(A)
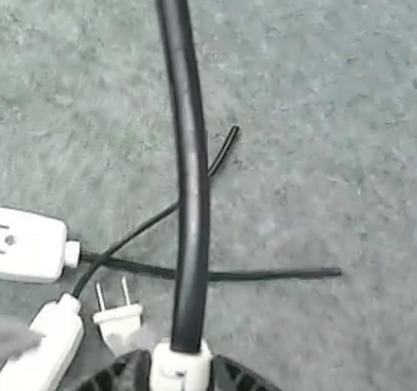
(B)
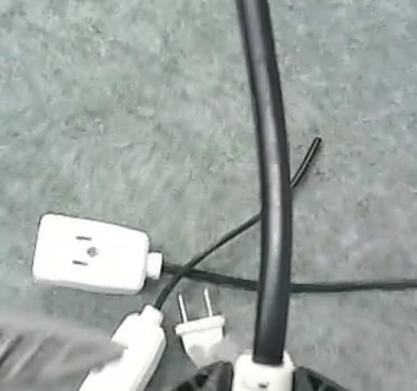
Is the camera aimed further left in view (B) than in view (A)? yes
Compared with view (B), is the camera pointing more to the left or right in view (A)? right
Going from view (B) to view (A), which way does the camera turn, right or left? right
